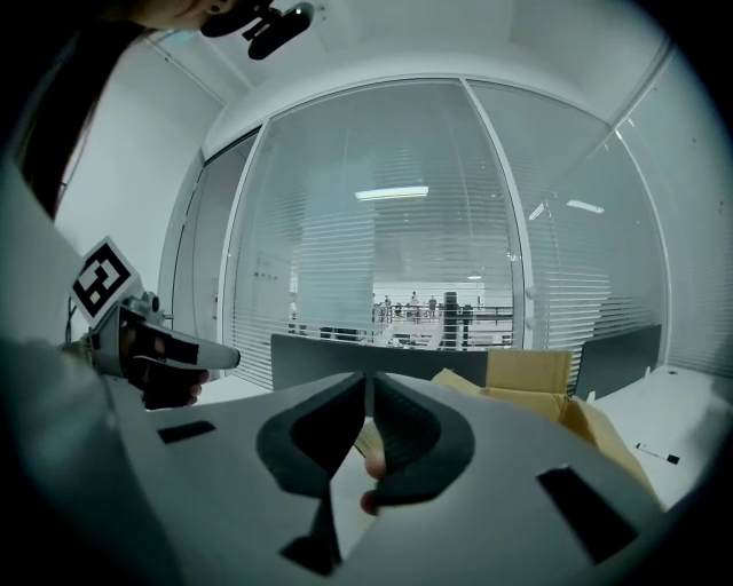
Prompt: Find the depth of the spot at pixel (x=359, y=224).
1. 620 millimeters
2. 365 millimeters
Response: 1

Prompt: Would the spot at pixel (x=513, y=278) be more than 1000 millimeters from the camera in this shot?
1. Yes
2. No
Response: 2

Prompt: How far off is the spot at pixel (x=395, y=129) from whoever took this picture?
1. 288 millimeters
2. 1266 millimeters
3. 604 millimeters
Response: 3

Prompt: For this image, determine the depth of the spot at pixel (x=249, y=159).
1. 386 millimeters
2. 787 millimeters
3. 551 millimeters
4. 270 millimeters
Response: 2

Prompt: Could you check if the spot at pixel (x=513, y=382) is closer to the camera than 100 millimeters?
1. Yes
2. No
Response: 2

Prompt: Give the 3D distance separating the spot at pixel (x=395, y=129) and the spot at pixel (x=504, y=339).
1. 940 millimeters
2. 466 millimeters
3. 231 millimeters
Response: 1

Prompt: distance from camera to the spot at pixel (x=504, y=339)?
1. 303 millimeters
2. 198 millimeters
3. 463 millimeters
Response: 3

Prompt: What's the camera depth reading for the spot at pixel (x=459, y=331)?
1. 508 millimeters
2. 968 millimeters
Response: 1

